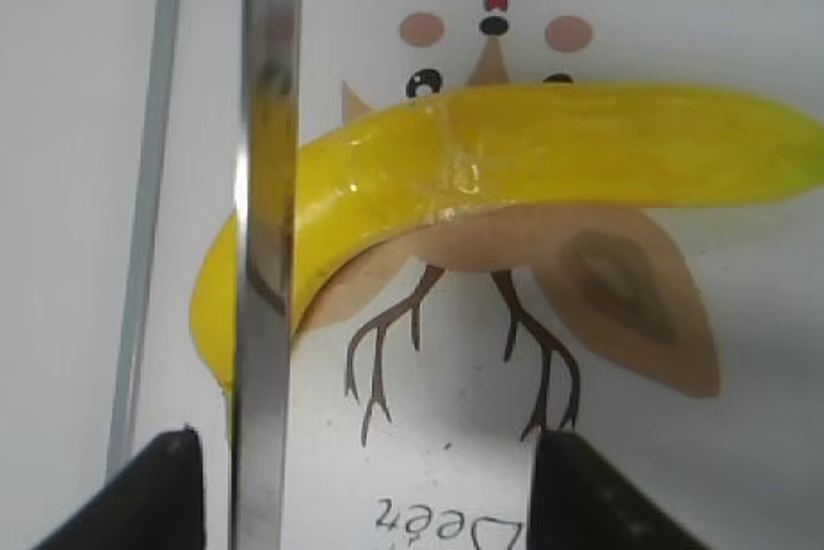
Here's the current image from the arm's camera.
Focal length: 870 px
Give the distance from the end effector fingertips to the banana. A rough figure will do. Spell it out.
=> Thirteen centimetres
